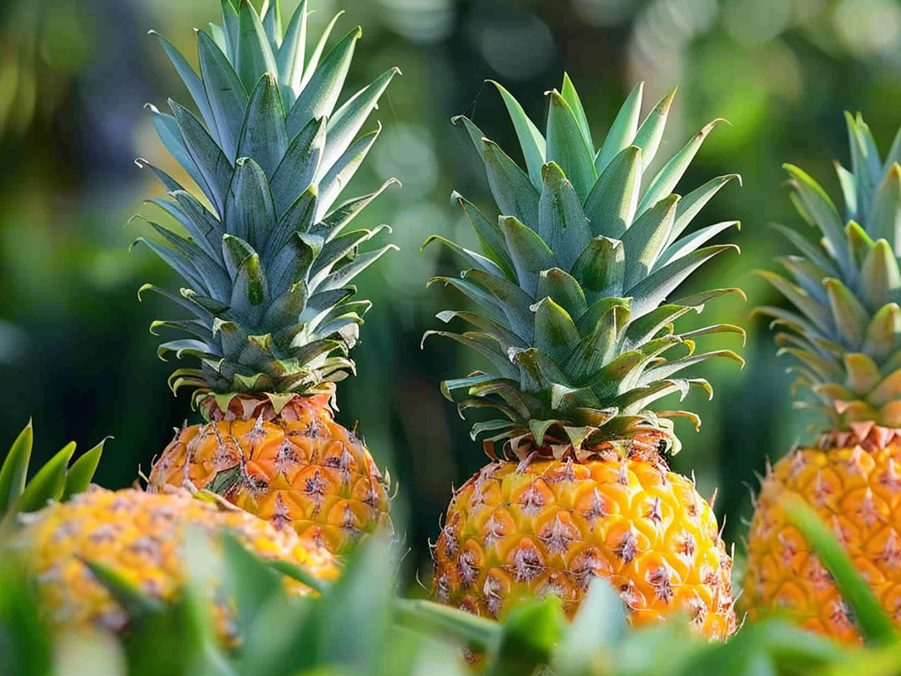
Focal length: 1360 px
As for the pineapple crown at pixel <583, 279> and the ripe orange pineapple at pixel <883, 399>, the farther away is the ripe orange pineapple.
The pineapple crown at pixel <583, 279> is roughly 14.0 centimeters across.
